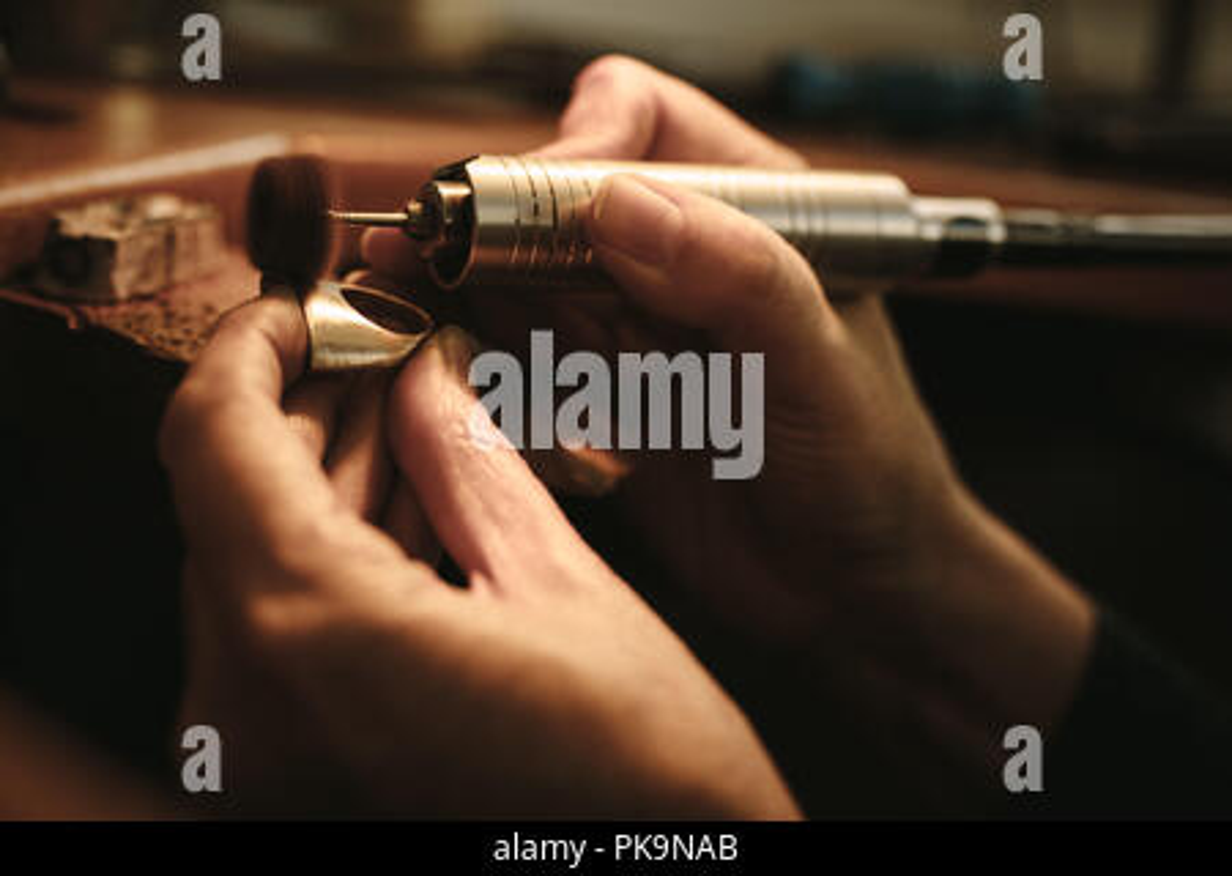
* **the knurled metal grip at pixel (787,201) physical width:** 2.7 cm
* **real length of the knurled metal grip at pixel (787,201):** 9.8 cm
